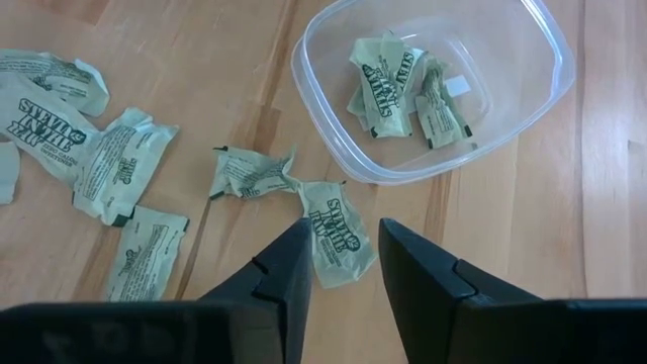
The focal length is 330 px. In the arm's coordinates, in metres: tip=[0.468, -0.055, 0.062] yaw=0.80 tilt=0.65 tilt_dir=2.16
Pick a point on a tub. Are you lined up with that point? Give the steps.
Tub: at (435, 86)
Going straight down, the gripper lands at: (322, 250)
Offset right in the picture: about 0.066 m
Offset up in the picture: about 0.096 m
Picture right, in the arm's axes = (cos(yaw), sin(yaw)) = (cos(0.80), sin(0.80)) = (0.697, 0.717)
Picture up, in the arm's axes = (-sin(yaw), cos(yaw)) = (-0.717, 0.697)
Move = offset right * picture right + offset up * picture up = 0.066 * (0.697, 0.717) + 0.096 * (-0.717, 0.697) = (-0.023, 0.114) m
Goal = tip + move = (0.468, -0.055) + (-0.023, 0.114) = (0.445, 0.059) m
Distance to move = sqrt((-0.023)^2 + 0.114^2) = 0.116 m
Lined up (within 0.02 m)? 0.116 >= 0.02, so no
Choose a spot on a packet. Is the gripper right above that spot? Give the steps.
Packet: at (339, 238)
Going straight down, the gripper lands at: (322, 250)
Offset right in the picture: about 0.008 m
Offset up in the picture: about 0.006 m
Picture right, in the arm's axes = (cos(yaw), sin(yaw)) = (cos(0.80), sin(0.80)) = (0.697, 0.717)
Picture up, in the arm's axes = (-sin(yaw), cos(yaw)) = (-0.717, 0.697)
Move = offset right * picture right + offset up * picture up = 0.008 * (0.697, 0.717) + 0.006 * (-0.717, 0.697) = (0.001, 0.010) m
Goal = tip + move = (0.468, -0.055) + (0.001, 0.010) = (0.469, -0.045) m
Distance to move = sqrt(0.001^2 + 0.010^2) = 0.010 m
Lined up (within 0.02 m)? 0.010 < 0.02, so yes
